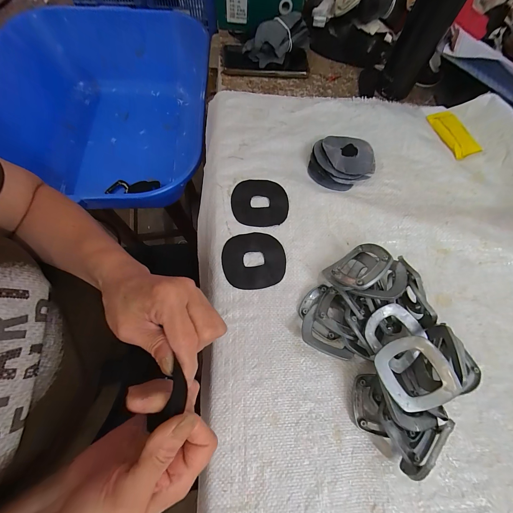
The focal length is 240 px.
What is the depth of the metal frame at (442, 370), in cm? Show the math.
Edges: (395, 339), (437, 406)
True size: about 7.3 cm
Size in pixels = sqrt((437 - 395)^2 + (406 - 339)^2) = 79 px
Distance from the camera = focal length * true size / size in pixels = 240 * 7.3 / 79 = 22.2 cm
